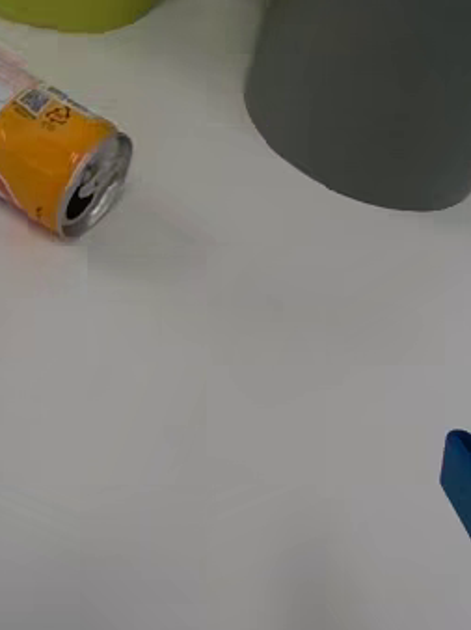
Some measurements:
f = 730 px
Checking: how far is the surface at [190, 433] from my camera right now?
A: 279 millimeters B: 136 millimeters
A: 279 millimeters
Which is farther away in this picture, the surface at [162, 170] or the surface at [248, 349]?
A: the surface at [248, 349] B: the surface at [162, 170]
B: the surface at [162, 170]
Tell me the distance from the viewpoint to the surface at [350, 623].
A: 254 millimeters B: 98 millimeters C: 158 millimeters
A: 254 millimeters
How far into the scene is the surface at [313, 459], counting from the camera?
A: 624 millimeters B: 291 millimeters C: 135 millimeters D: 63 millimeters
B: 291 millimeters
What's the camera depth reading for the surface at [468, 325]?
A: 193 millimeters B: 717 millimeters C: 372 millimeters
C: 372 millimeters
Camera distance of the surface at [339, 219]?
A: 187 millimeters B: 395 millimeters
B: 395 millimeters
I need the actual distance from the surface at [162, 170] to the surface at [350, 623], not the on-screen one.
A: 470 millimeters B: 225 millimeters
B: 225 millimeters
